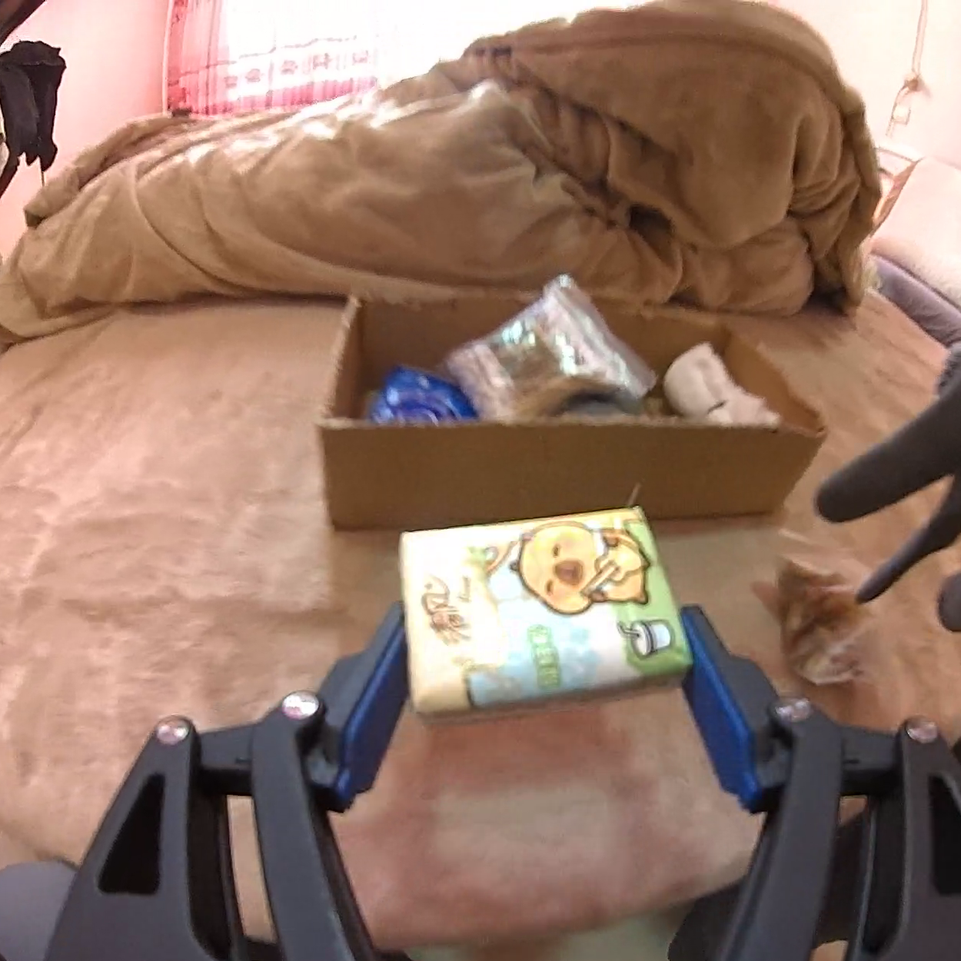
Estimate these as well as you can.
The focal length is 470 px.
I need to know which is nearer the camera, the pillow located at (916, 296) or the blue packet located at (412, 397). the blue packet
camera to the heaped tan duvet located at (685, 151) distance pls 32.6 centimetres
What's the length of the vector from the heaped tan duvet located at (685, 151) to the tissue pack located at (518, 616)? 42.6 centimetres
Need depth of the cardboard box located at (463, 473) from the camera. 19.3 centimetres
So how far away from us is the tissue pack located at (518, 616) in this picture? 10.0 centimetres
